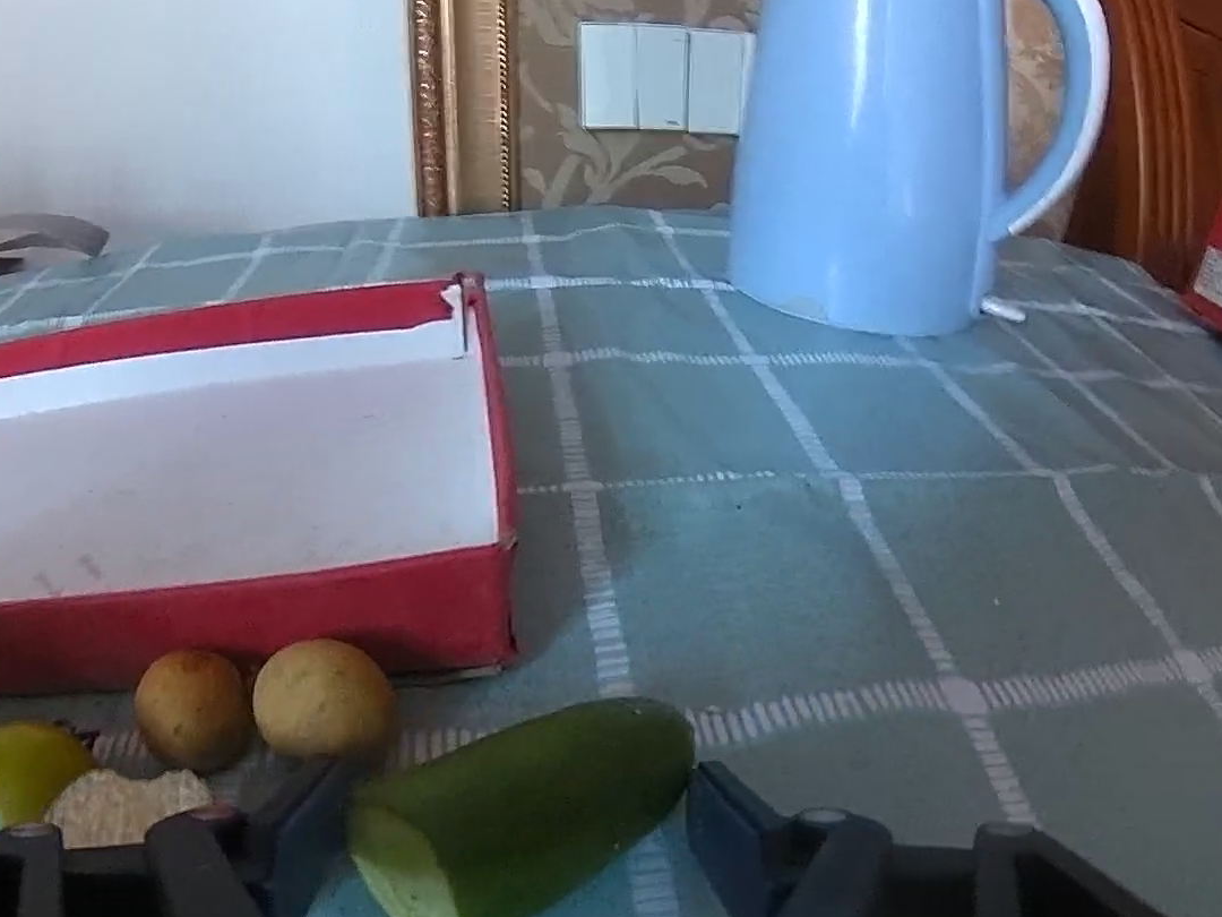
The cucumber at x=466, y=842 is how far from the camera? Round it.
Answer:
Roughly 12 cm.
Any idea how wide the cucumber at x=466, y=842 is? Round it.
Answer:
Roughly 3 cm.
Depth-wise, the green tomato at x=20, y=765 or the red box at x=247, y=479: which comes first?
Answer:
The green tomato.
